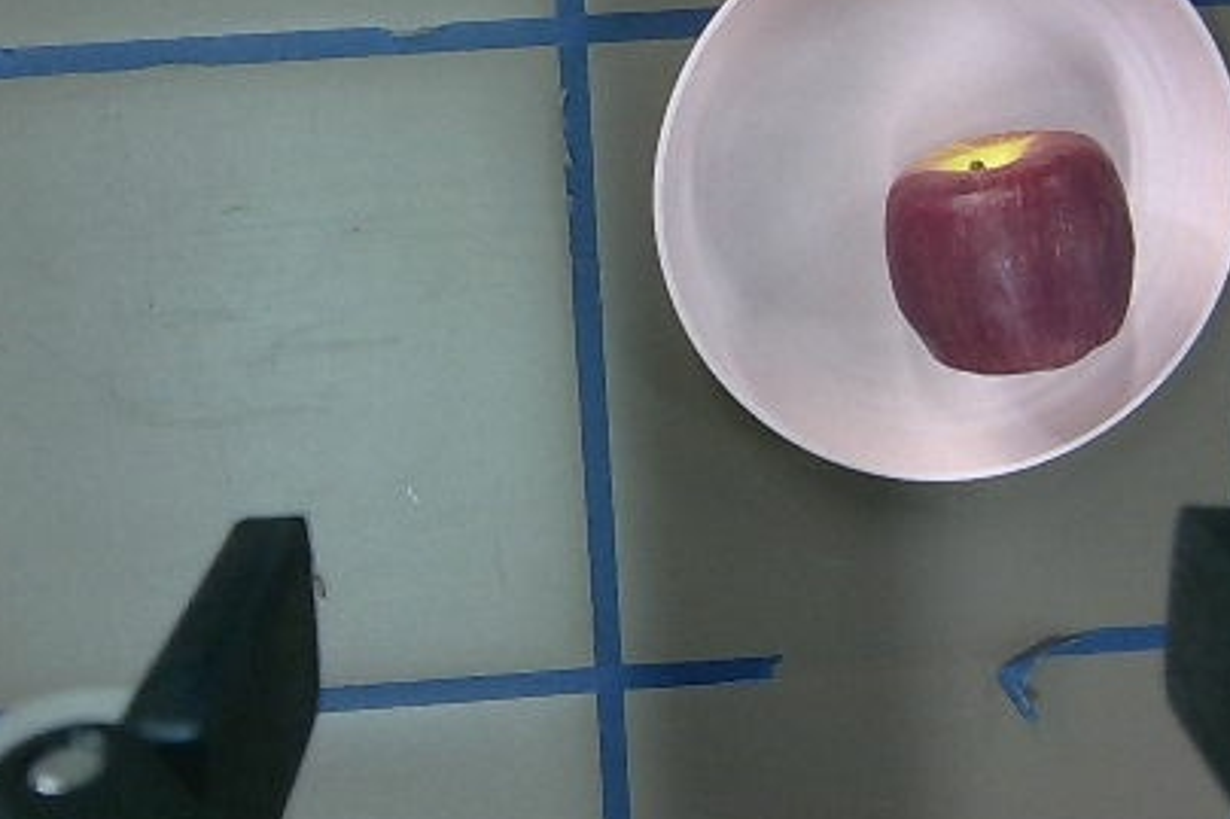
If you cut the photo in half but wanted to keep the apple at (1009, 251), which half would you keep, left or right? right
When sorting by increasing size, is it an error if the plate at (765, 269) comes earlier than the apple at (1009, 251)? yes
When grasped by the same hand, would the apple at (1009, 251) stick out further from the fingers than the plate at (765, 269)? no
